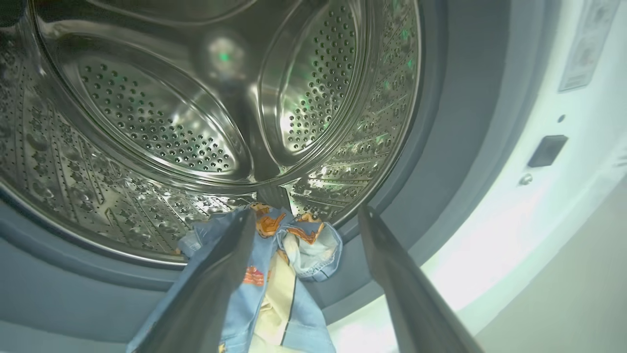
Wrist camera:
Q1. the depth at the point at [302, 319]?
Options: 85 millimetres | 40 millimetres | 179 millimetres
A1. 179 millimetres

Q2. the depth at the point at [85, 253]?
Options: 378 millimetres | 192 millimetres
A2. 192 millimetres

Q3. the depth at the cloth located at [294, 250]?
Options: 211 millimetres | 449 millimetres
A3. 211 millimetres

Q4. the depth at the point at [493, 145]?
Options: 246 millimetres | 127 millimetres | 925 millimetres | 477 millimetres
A4. 127 millimetres

Q5. the depth at the point at [552, 124]?
Options: 61 millimetres | 90 millimetres | 133 millimetres | 197 millimetres
A5. 133 millimetres

